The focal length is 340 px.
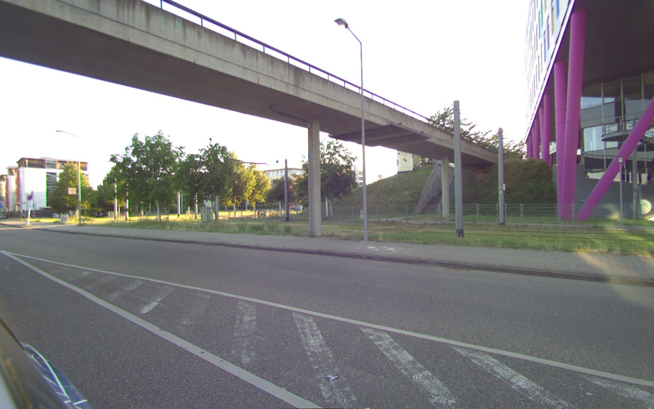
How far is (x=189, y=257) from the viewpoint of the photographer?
443 inches

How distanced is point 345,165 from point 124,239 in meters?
23.7

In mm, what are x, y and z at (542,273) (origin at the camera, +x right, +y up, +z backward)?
(5062, -1553, -7797)

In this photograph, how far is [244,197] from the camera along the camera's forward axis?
54.5 m

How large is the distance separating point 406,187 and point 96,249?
3507 cm

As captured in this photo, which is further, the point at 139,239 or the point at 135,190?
the point at 135,190

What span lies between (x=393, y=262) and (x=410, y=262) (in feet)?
1.67

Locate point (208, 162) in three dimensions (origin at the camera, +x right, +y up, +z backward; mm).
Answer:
(-7880, 2744, -23684)

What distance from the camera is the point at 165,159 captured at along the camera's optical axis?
27.3 metres

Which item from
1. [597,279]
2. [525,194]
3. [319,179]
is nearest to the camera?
[597,279]

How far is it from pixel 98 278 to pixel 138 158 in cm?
2373

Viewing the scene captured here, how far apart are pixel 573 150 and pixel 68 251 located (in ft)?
91.5

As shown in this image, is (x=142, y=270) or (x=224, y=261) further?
(x=224, y=261)

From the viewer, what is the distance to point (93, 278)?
7406 millimetres

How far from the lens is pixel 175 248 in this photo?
13704 millimetres

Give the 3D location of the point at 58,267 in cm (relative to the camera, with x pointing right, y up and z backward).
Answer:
(-694, -163, -896)

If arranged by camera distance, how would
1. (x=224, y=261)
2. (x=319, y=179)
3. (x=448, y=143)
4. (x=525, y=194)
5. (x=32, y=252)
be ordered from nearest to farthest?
(x=224, y=261) < (x=32, y=252) < (x=319, y=179) < (x=448, y=143) < (x=525, y=194)

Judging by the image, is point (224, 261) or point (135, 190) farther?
point (135, 190)

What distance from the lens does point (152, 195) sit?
26.1m

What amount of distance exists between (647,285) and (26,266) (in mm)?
14556

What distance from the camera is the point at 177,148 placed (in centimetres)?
3008

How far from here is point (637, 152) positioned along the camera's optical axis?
2442cm

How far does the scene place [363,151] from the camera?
46.9 feet
